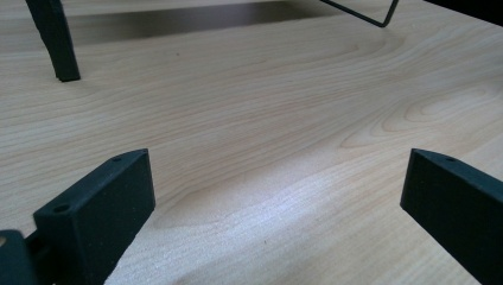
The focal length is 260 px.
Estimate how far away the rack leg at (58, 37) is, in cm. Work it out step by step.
Actual span ≈ 2.6 cm
Opposite edges: (44, 43), (69, 33)
Span in the image = √((69 − 44)² + (43 − 33)²) = 27 px
Depth = focal length × actual span ÷ span in the image = 260 × 2.6 ÷ 27 = 25.0 cm
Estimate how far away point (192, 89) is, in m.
0.301
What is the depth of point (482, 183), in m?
0.068
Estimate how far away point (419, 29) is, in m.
0.581
